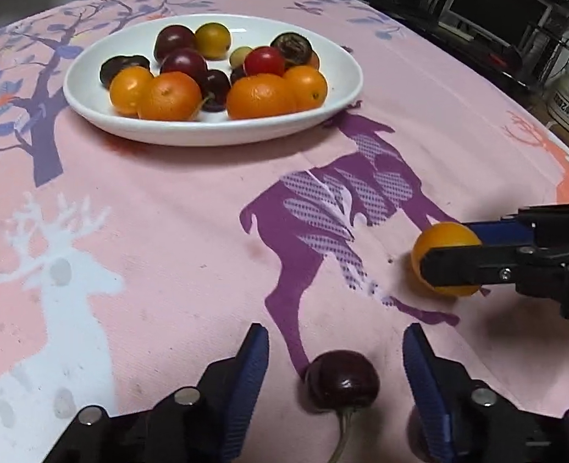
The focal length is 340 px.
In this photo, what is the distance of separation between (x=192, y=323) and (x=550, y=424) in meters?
0.14

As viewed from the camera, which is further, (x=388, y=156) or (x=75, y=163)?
(x=388, y=156)

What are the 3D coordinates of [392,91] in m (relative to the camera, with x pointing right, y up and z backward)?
(0.109, 0.149, -0.321)

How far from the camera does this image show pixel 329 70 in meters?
0.30

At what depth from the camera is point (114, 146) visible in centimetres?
20.4

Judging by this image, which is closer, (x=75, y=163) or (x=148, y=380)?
(x=148, y=380)

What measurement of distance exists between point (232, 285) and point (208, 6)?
47.6 centimetres

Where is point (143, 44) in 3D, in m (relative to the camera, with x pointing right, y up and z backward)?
(-0.153, 0.191, -0.291)

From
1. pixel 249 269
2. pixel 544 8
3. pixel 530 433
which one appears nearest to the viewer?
pixel 530 433

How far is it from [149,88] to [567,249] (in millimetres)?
242

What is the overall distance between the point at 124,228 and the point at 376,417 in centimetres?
15.6

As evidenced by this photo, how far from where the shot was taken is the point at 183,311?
0.15 metres

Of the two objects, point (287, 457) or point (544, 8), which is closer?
point (287, 457)

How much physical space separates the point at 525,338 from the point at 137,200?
244 mm

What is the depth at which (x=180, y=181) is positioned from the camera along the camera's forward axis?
0.643ft

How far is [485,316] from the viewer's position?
0.17 m

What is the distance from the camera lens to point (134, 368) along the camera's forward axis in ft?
0.42

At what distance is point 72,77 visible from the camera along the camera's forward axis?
8.41 inches

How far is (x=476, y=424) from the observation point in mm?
61

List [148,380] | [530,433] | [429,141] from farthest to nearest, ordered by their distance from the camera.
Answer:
1. [429,141]
2. [148,380]
3. [530,433]

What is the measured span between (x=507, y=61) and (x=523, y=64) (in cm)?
5.8

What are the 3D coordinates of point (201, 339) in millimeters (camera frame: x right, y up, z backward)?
(-38, -47, -141)

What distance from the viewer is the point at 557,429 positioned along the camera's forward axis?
52 mm
